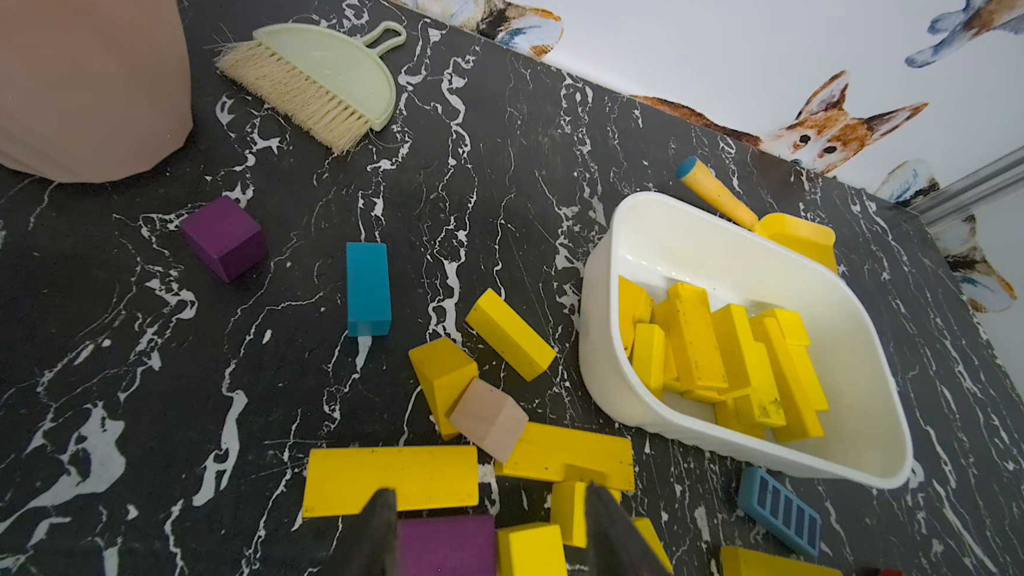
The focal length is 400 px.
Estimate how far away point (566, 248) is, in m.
0.336
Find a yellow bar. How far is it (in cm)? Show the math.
Location: (433, 473)
Opposite edges: (305, 483), (478, 478)
Size in pixels = √((478 - 305)² + (483 - 478)²) = 173 px
Physical size ≈ 8.9 cm
Distance = focal length · physical size / size in pixels = 400 · 8.9 / 173 = 20.6 cm
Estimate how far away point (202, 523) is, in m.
0.189
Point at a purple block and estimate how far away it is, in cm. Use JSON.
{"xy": [221, 230], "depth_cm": 22.0}
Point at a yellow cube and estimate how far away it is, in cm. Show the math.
Location: (531, 552)
Opposite edges: (497, 570), (565, 559)
Size in pixels = √((565 - 497)² + (570 - 559)²) = 69 px
Physical size ≈ 3.5 cm
Distance = focal length · physical size / size in pixels = 400 · 3.5 / 69 = 20.3 cm
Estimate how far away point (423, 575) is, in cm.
19.6
